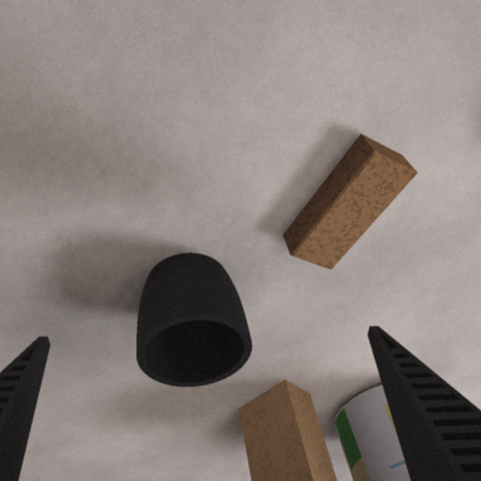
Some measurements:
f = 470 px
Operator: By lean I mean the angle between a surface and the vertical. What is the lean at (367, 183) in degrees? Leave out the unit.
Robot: 90
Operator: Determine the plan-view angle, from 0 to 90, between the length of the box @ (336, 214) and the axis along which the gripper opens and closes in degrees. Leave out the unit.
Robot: 61
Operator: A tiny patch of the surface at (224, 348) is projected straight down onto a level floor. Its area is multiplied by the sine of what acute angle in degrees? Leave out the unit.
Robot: 2
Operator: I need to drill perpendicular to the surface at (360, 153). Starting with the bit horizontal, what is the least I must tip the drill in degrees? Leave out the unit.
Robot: 0
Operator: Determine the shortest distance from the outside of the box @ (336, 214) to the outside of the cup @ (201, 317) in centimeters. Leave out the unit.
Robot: 2.7
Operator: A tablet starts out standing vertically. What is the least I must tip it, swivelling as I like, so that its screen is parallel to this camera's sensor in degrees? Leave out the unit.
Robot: 49
